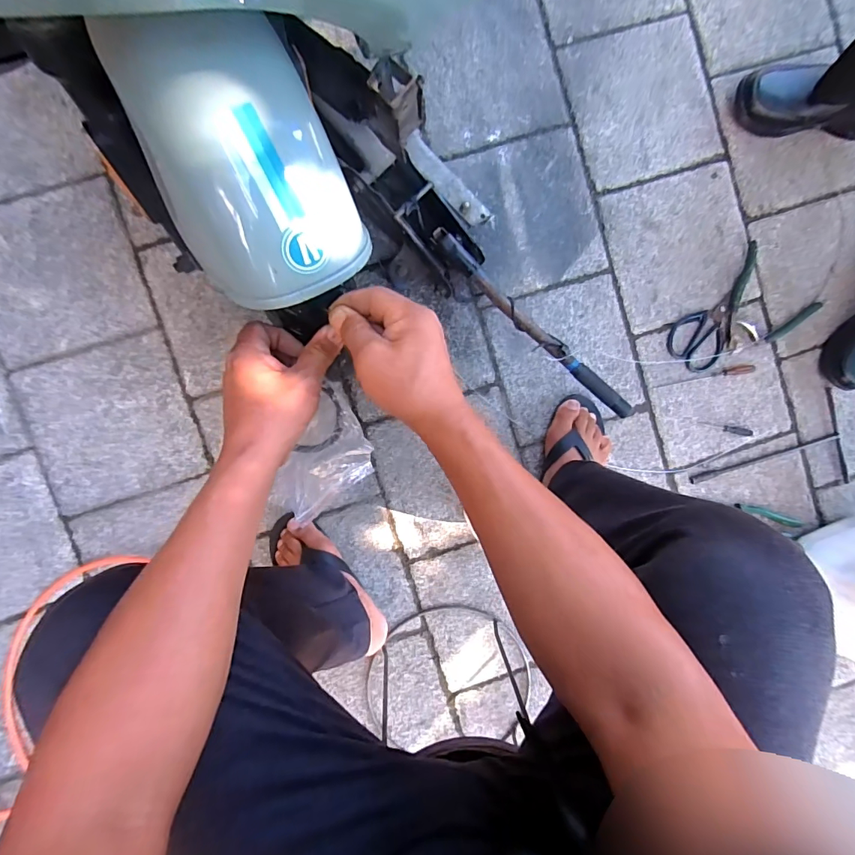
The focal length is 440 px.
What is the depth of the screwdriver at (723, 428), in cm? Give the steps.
Edges: (697, 422), (753, 433)
True span across the view: about 10.4 cm
Apparent span = sqrt((753 - 697)^2 + (433 - 422)^2) = 57 px
Distance = focal length * true span / apparent span = 440 * 10.4 / 57 = 80.3 cm
